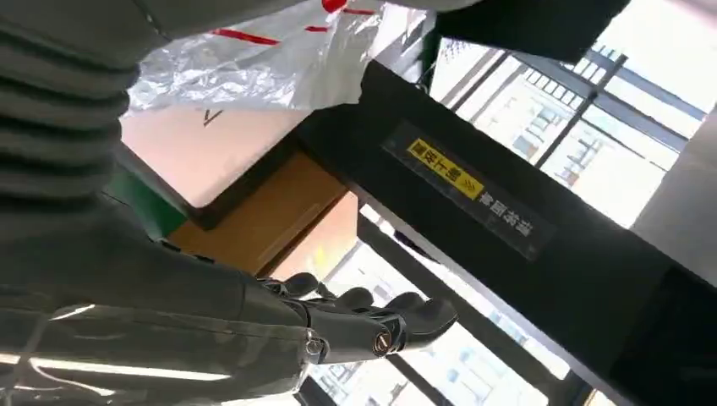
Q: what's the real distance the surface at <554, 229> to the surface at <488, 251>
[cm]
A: 7.3 centimetres
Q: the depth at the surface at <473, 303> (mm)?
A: 2759 millimetres
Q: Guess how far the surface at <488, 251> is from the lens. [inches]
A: 14.5 inches
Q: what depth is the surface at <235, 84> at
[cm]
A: 30.2 centimetres
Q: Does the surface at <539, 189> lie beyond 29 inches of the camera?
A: no
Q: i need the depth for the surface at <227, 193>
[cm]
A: 40.7 centimetres
